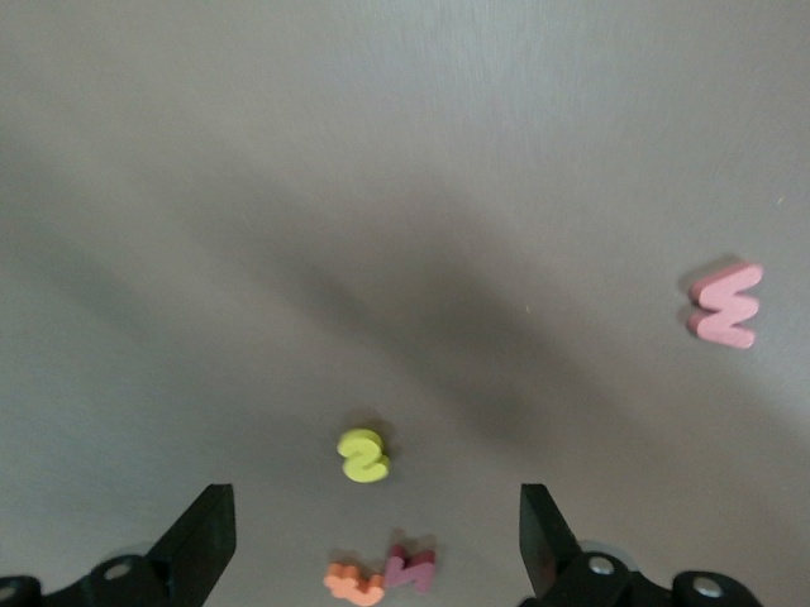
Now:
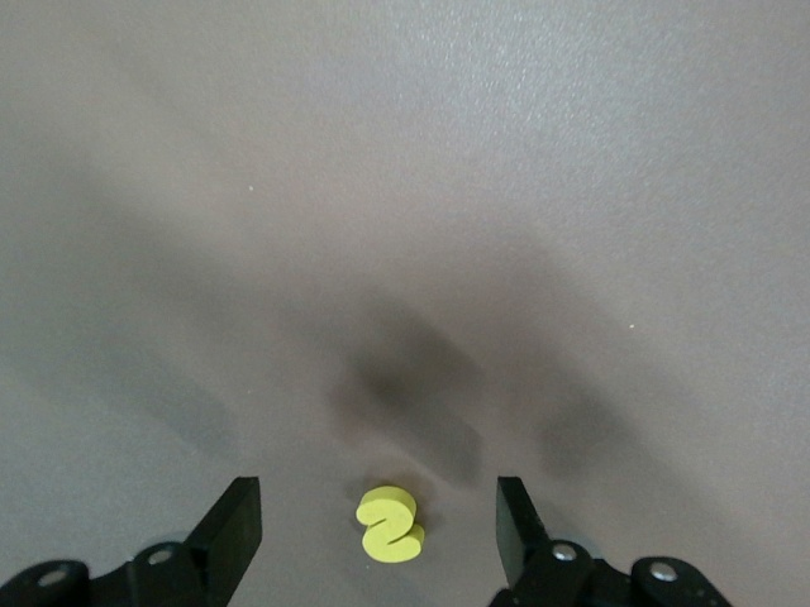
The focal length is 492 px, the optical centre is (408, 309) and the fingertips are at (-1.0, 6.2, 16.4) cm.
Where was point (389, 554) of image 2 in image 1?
[363, 476]
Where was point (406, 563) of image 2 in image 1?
[377, 482]
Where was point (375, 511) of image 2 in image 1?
[352, 446]
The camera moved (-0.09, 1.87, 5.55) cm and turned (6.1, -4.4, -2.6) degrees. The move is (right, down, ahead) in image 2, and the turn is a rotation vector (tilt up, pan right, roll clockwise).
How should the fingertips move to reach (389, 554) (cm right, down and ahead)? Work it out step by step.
In image 1: (363, 476)
Lens distortion: small
Without the rotation = (363, 476) rotated by (-6.1, 4.4, 2.6) degrees = (391, 534)
Parallax in y = 534 - 554 = -20 px
Pixels from centre = 534 - 309 = 225 px
Depth = (focal length * move down - pixels from centre * move ahead) / parallax = (492 * 1.87 - 225 * 5.55) / (-20) = (920.04 - 1248.75) / (-20) = -328.71 / (-20) = 16.4 cm
Right of the camera = (x - centre x) * depth / focal length = (389 - 408) * 16.4 / 492 = -0.6 cm
Down from the camera = (y - centre y) * depth / focal length = (554 - 309) * 16.4 / 492 = 8.2 cm
From the fingertips = (right, down, depth) - fingertips = (-0.6, 8.2, 16.4) - (-1.0, 6.2, 16.4) = (0.4, 2.0, 0.0) cm
Would closing now pinch that exact spot? no
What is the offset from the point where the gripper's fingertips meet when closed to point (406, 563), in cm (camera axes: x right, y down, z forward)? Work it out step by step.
In image 1: (377, 482)
Lens distortion: small
Without the rotation = (377, 482) rotated by (-6.1, 4.4, 2.6) degrees = (405, 542)
Parallax in y = 542 - 563 = -21 px
Pixels from centre = 542 - 309 = 233 px
Depth = (focal length * move down - pixels from centre * move ahead) / parallax = (492 * 1.87 - 233 * 5.55) / (-21) = (920.04 - 1293.15) / (-21) = -373.11 / (-21) = 17.8 cm
Right of the camera = (x - centre x) * depth / focal length = (406 - 408) * 17.8 / 492 = -0.1 cm
Down from the camera = (y - centre y) * depth / focal length = (563 - 309) * 17.8 / 492 = 9.2 cm
From the fingertips = (right, down, depth) - fingertips = (-0.1, 9.2, 17.8) - (-1.0, 6.2, 16.4) = (0.9, 3.0, 1.4) cm
Would closing now pinch that exact spot? no
